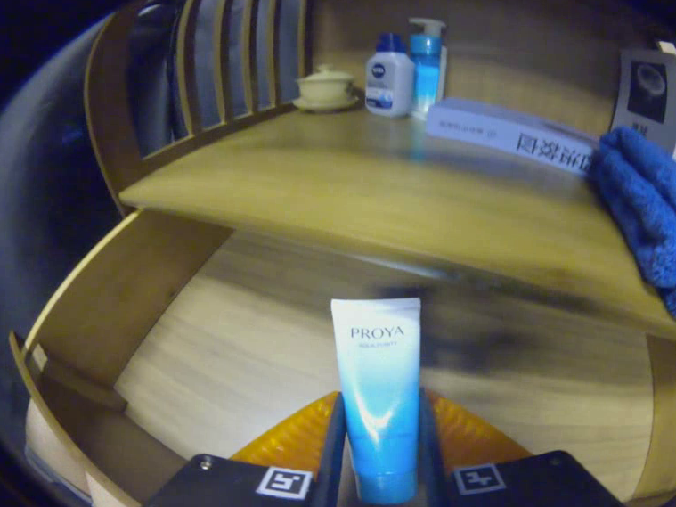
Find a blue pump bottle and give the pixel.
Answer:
(427, 61)

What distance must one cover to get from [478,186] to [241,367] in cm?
22.1

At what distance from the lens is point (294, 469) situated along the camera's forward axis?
0.221 feet

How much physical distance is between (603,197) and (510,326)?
0.149 m

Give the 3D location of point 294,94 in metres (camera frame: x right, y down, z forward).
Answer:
(-0.076, -0.276, 0.374)

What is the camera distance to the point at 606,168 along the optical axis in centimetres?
13.2

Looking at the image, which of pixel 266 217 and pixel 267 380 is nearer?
pixel 266 217

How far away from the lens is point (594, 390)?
140 mm

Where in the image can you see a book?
(674, 106)

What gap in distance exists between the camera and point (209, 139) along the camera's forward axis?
27.3 cm

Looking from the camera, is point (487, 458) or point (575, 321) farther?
point (575, 321)

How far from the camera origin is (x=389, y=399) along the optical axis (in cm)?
11.2

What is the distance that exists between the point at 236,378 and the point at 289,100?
0.403 m

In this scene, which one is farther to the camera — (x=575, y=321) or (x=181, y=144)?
(x=181, y=144)

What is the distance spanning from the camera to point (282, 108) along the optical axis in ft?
1.168

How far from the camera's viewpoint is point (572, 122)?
26.2 centimetres

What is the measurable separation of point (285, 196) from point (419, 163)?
9.3cm

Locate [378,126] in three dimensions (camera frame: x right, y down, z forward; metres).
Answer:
(0.036, -0.151, 0.271)

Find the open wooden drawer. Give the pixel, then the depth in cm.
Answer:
(233,347), 21.6 cm

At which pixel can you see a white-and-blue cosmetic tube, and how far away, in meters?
[377, 382], 0.115 meters

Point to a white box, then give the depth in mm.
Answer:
(509,134), 203 mm

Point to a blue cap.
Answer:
(389, 44)

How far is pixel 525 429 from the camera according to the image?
134 millimetres
